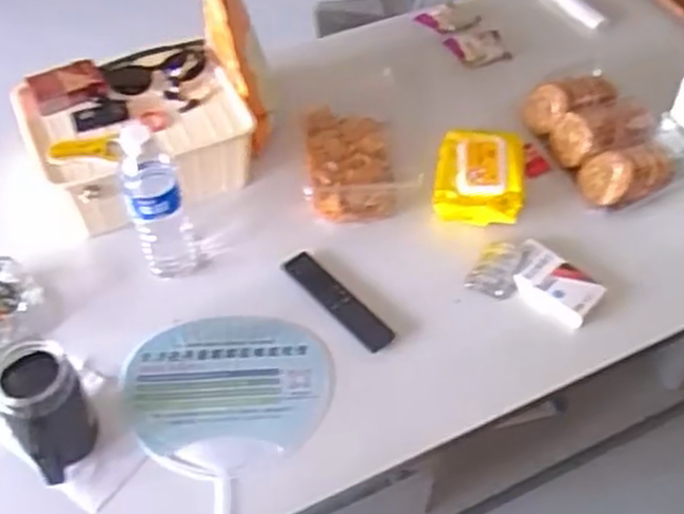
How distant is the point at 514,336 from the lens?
2.927 ft

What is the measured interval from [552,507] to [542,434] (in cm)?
16.9

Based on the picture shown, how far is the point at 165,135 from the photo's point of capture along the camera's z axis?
3.218ft

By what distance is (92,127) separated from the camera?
3.172 ft

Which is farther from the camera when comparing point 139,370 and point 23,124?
point 23,124

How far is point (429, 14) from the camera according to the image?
126.4 centimetres

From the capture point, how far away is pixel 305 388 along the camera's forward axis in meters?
0.867

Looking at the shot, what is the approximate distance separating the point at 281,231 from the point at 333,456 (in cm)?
31.6

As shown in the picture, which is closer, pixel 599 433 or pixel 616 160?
pixel 616 160

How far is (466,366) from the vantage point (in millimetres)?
857

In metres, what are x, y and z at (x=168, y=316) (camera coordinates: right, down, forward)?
(-0.203, 0.069, 0.926)

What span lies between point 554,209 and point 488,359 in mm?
273

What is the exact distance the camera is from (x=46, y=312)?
3.021ft

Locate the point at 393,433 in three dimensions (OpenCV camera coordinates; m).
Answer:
(0.054, 0.183, 0.821)

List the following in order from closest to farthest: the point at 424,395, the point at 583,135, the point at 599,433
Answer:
the point at 424,395 → the point at 583,135 → the point at 599,433

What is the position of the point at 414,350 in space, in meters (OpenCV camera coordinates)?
(0.081, 0.104, 0.879)

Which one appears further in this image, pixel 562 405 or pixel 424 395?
pixel 562 405

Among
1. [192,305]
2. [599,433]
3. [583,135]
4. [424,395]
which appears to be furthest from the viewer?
[599,433]

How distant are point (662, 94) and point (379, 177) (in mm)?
543

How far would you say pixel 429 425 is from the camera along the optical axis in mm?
822

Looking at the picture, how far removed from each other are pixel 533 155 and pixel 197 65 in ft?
1.521

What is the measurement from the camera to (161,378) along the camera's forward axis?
2.877ft

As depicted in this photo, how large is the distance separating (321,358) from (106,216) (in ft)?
1.090
